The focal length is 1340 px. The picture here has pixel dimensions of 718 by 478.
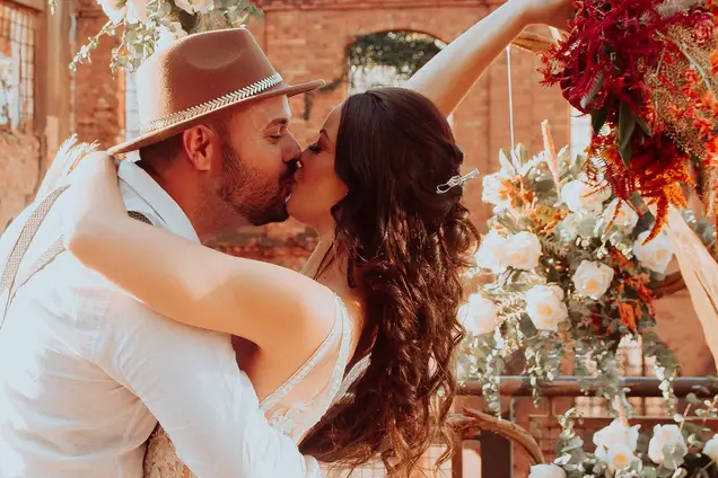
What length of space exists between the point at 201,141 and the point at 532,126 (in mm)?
13208

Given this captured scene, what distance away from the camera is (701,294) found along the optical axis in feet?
8.91

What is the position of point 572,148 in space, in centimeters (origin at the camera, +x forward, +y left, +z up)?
(362, -57, 24)

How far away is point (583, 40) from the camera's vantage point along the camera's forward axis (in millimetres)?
2358

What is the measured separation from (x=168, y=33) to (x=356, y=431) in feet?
5.19

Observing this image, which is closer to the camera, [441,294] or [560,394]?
[441,294]

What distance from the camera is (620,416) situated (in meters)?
3.47

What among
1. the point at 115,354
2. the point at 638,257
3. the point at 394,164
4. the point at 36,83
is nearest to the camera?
the point at 115,354

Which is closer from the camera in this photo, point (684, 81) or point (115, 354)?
point (115, 354)

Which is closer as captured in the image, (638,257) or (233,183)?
(233,183)

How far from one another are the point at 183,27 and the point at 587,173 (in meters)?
1.25

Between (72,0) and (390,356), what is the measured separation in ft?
45.2

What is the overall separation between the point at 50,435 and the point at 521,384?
2.02 meters

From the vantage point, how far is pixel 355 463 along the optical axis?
8.08 ft

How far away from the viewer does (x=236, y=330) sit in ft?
5.91

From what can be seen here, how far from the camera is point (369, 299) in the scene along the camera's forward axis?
221 centimetres

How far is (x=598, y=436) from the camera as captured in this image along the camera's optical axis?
3537 mm

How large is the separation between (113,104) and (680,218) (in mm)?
13895

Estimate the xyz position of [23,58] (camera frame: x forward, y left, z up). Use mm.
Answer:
(14914, 3813, 2059)

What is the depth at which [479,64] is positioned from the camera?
2.62 meters

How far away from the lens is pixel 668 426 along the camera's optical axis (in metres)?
3.52

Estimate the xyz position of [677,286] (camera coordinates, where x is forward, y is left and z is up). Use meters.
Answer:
(3.55, -0.83, -0.12)

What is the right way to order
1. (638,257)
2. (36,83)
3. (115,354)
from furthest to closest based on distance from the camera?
(36,83) → (638,257) → (115,354)
